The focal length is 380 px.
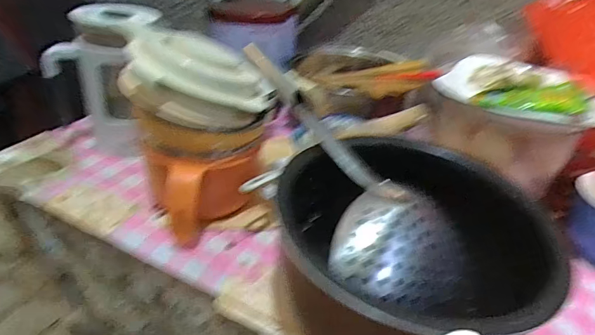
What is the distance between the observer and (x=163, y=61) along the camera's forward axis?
344mm

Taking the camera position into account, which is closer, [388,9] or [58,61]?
[58,61]

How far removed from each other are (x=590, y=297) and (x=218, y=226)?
1.338 ft

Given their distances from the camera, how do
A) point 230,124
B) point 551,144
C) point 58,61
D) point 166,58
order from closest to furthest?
point 166,58, point 230,124, point 551,144, point 58,61

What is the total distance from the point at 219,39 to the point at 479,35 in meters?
0.41

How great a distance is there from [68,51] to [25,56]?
246mm

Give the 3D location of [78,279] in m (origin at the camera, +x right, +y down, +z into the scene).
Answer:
(-0.257, 0.131, 0.447)

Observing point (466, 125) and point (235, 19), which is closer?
point (466, 125)

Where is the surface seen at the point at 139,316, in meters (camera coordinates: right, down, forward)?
(-0.185, 0.174, 0.445)

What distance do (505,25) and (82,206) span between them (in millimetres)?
730

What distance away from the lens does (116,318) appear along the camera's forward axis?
0.44m

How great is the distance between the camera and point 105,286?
0.44 m

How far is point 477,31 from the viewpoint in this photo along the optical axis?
0.60 metres

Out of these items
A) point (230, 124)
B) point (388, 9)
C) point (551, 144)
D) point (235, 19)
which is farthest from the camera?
point (388, 9)

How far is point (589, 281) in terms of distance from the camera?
0.42m

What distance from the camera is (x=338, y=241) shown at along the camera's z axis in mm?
290

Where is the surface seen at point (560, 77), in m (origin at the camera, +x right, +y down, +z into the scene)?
(0.329, -0.112, 0.477)

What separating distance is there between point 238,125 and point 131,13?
255 millimetres

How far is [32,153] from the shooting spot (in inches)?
20.29

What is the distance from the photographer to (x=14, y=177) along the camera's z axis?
48.7 centimetres

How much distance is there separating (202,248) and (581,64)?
507 mm

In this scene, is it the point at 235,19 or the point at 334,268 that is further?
the point at 235,19

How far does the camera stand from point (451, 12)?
2.387ft
